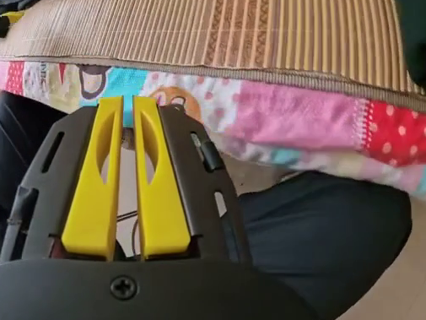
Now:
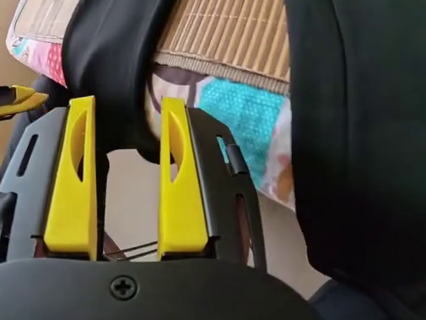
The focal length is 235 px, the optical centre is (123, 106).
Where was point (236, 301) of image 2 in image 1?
on the gripper
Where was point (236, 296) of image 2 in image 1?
on the gripper
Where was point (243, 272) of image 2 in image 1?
on the gripper
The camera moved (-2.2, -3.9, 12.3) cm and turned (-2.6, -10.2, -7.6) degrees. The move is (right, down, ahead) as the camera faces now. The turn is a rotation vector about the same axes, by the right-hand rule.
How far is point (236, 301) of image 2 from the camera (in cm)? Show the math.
Match in image 1: it moves with the camera, so can't triangulate
Depth ≈ 3.9 cm
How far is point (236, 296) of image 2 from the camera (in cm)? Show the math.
Match in image 1: it moves with the camera, so can't triangulate
Depth ≈ 4.0 cm
